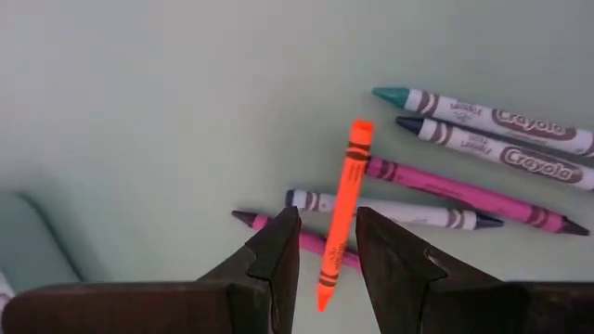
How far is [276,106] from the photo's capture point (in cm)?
13.2

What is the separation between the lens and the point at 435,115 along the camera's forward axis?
11.5 centimetres

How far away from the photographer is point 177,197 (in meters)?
0.153

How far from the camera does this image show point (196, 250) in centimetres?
15.8

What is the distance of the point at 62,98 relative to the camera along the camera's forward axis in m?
0.153

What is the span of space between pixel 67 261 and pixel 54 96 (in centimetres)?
9.8

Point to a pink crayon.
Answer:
(445,186)

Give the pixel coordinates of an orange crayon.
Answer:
(341,218)

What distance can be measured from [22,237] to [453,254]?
221 millimetres

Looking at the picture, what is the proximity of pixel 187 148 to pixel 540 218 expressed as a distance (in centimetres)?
15.7

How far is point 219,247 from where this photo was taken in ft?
0.508

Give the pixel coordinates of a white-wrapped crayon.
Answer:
(390,211)

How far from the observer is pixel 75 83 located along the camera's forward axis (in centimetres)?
14.9

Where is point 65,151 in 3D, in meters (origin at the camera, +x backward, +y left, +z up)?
(-0.161, 0.127, 0.010)

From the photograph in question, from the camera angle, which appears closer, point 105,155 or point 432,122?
point 432,122

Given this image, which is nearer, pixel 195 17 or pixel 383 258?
pixel 383 258

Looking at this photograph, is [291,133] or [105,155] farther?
[105,155]

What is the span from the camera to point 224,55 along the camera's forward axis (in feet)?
0.430

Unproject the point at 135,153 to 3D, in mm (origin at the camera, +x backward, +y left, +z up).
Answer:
(-152, 83, 8)

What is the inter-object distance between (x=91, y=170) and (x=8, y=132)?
0.173 ft
